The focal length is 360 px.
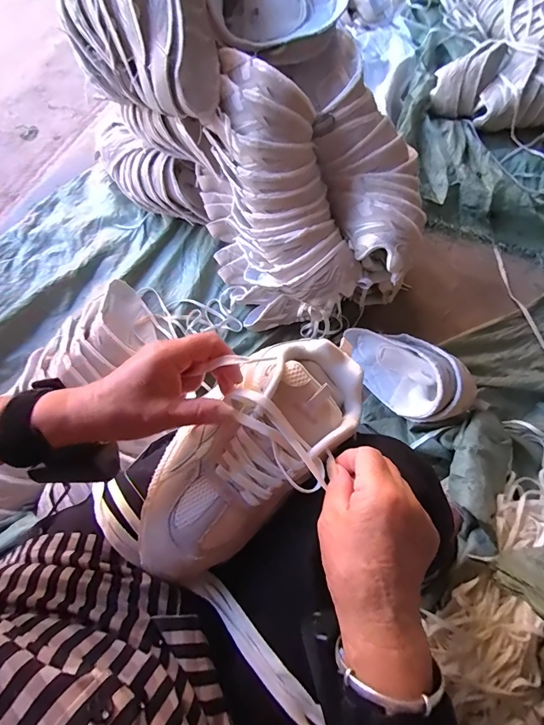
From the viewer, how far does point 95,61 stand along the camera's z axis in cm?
64.4

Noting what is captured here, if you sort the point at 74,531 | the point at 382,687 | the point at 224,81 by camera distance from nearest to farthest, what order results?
the point at 382,687
the point at 74,531
the point at 224,81

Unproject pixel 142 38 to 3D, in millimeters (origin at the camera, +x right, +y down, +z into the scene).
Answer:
(-198, -495, 543)

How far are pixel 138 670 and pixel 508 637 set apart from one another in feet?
1.895

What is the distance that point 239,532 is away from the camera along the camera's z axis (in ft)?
1.062

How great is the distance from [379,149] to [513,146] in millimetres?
668

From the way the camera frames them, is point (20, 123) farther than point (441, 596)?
Yes

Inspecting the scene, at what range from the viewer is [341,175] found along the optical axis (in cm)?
62.0

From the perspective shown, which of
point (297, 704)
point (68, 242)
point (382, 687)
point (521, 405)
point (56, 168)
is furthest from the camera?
point (56, 168)

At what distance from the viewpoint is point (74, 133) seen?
113.0 cm

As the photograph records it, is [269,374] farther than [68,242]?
No

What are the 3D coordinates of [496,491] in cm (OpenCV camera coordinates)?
(39.9, 22.9, 63.7)

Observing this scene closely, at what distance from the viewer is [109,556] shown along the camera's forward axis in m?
0.331

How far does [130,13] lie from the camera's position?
0.522m

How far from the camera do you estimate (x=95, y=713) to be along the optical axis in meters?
0.183

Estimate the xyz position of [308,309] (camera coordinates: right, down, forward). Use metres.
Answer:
(0.071, -0.103, 0.696)

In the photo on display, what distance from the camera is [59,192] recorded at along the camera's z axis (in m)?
0.994

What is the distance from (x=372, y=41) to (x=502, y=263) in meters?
0.919

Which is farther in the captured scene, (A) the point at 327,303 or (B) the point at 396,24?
(B) the point at 396,24

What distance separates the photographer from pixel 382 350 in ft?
2.451

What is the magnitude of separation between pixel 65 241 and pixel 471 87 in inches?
45.56

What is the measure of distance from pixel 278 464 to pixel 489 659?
52.7cm

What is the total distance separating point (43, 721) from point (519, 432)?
80.1cm
